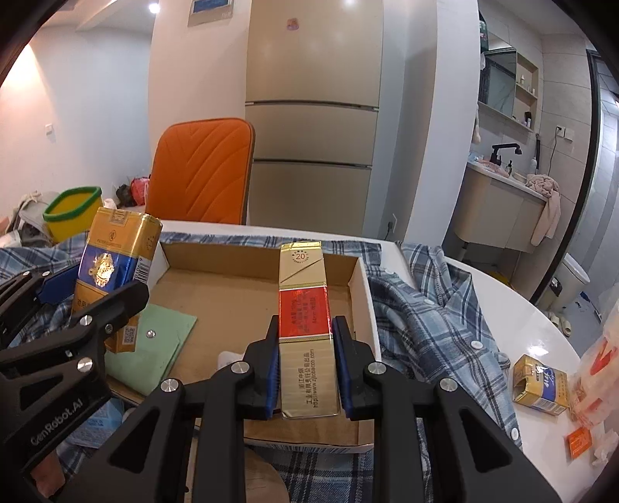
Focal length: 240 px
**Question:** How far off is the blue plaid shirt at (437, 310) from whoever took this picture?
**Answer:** The blue plaid shirt at (437, 310) sits about 20.4 cm away.

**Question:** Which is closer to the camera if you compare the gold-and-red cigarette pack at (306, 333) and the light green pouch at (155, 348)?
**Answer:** I'd say the gold-and-red cigarette pack.

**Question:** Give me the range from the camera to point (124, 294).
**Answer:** It's roughly 9.8 cm from the lens.

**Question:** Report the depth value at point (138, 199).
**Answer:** Point (138, 199) sits about 218.8 cm away.

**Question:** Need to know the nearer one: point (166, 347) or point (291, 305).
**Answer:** The nearer one is point (291, 305).

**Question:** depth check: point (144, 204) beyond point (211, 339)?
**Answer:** yes

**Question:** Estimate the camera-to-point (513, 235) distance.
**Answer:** Point (513, 235) sits about 106.2 cm away.

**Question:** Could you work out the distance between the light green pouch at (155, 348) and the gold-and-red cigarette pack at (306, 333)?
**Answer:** I get 16.2 cm.

